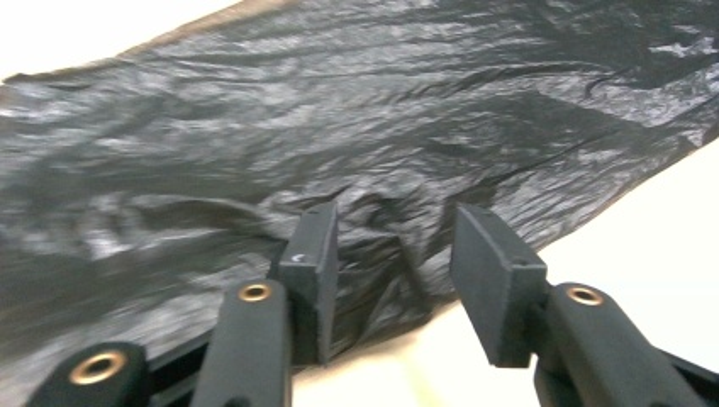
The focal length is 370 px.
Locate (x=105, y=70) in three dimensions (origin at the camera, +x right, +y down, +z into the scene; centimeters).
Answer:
(-14.4, -7.6, 20.8)

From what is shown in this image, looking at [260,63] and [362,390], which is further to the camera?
[260,63]

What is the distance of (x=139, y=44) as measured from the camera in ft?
0.718

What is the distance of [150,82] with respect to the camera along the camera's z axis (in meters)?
0.204

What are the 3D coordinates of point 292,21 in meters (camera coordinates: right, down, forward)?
(-0.041, -0.112, 0.226)

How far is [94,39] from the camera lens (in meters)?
0.223

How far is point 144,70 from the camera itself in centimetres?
20.8

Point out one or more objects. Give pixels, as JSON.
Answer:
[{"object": "bag", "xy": [339, 109]}]

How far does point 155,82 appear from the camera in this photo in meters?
0.204

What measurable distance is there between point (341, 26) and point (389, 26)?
29 mm

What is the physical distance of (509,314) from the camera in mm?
73

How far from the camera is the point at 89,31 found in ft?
0.749

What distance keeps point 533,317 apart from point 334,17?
213 millimetres

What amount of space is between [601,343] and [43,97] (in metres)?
0.264

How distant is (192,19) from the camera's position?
23.0cm

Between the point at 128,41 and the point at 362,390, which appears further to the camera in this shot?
the point at 128,41

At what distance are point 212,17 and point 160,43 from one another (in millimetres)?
36
